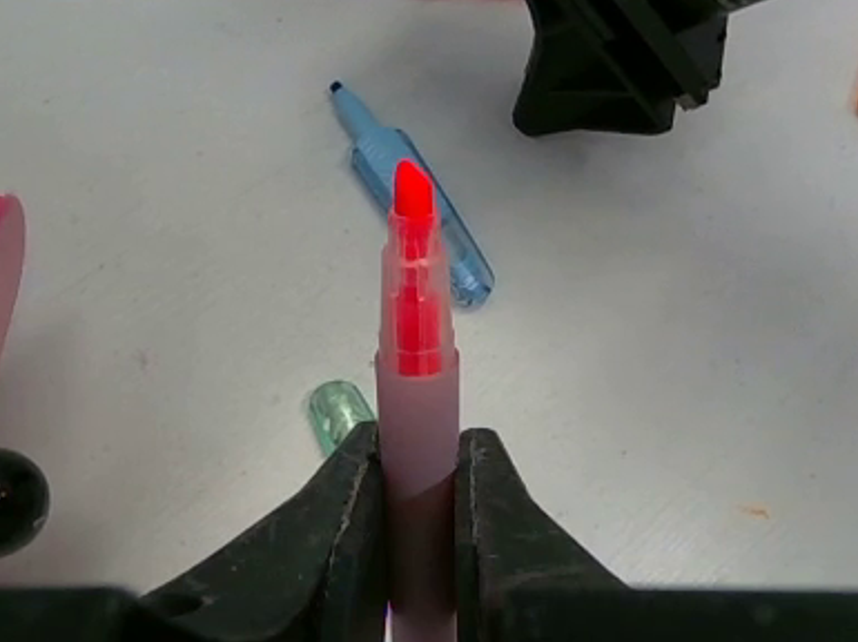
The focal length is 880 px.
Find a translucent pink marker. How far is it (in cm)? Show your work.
Pixel: (415, 364)
Endpoints: (382, 456), (455, 456)
Span in the image = 455 - 382 = 73 px
Physical span: about 1.0 cm
Depth = focal length * physical span / span in the image = 880 * 1.0 / 73 = 12.1 cm
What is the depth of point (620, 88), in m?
0.343
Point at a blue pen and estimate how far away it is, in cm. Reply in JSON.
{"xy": [379, 146], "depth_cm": 37.2}
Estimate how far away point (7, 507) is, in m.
0.234
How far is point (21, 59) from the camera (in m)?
0.365
